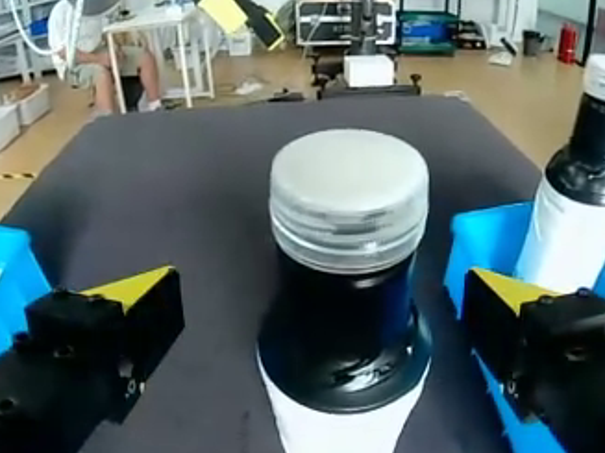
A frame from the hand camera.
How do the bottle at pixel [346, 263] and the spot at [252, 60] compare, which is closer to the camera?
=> the bottle at pixel [346, 263]
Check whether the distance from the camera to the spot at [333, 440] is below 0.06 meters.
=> no
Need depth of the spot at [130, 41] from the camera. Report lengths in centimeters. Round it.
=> 221 centimeters
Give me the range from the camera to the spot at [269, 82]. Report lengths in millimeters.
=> 2993 millimeters
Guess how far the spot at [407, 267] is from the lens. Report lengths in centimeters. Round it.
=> 10 centimeters
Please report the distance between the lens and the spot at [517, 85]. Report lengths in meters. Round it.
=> 2.77 meters
